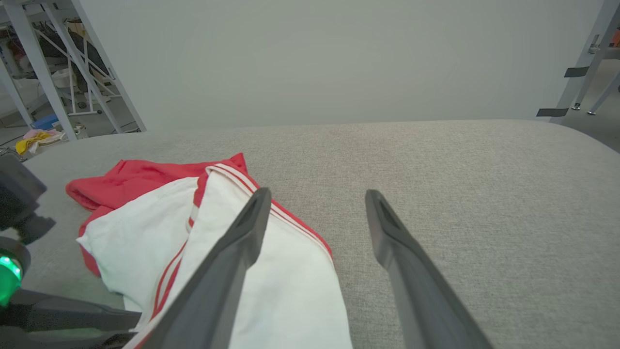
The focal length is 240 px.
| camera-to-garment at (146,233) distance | 20.9 cm |
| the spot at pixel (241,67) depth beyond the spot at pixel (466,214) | 39.5 cm |
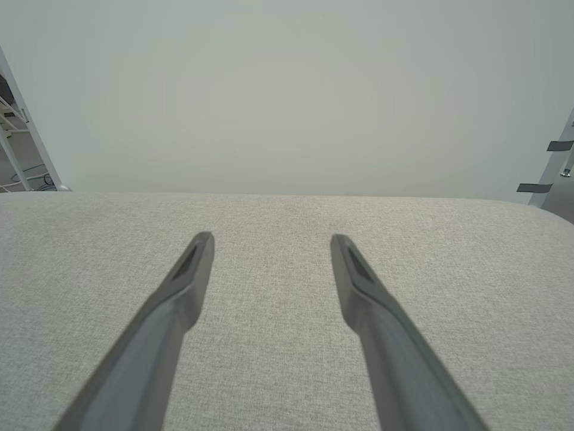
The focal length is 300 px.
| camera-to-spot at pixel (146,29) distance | 54.4 cm |
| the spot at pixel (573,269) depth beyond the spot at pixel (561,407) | 12.1 cm |
